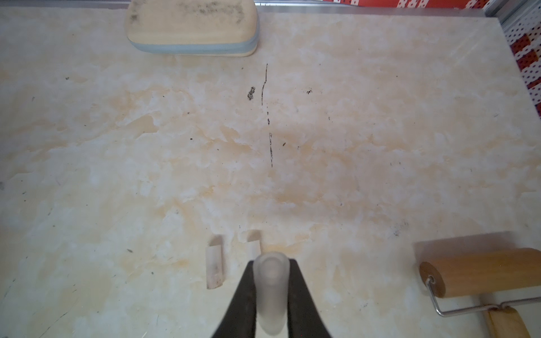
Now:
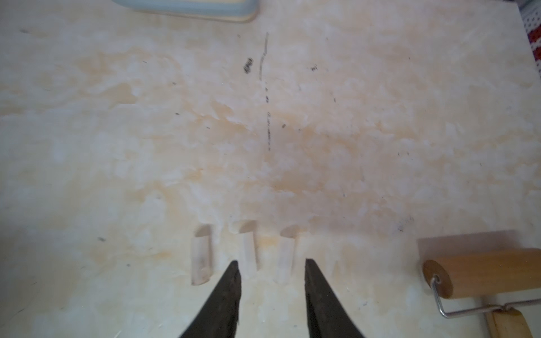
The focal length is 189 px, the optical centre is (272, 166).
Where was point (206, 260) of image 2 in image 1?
[219, 266]
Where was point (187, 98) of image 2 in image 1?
[199, 125]
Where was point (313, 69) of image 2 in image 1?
[308, 92]
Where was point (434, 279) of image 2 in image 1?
[429, 279]
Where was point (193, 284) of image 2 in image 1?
[208, 288]
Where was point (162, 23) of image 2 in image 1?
[177, 63]
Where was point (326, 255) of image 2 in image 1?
[327, 260]
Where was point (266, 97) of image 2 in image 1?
[268, 120]
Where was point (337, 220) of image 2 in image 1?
[336, 227]
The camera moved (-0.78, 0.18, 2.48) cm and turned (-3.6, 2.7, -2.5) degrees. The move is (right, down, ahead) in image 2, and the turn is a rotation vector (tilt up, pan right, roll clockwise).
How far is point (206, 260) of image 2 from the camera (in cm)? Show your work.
Match in image 1: (219, 266)
Lens distortion: small, but non-square pixels can throw off triangulation
Estimated depth ≈ 16.9 cm
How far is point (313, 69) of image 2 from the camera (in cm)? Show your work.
Match in image 1: (308, 92)
Lens distortion: small, but non-square pixels can throw off triangulation
Estimated depth ≈ 23.0 cm
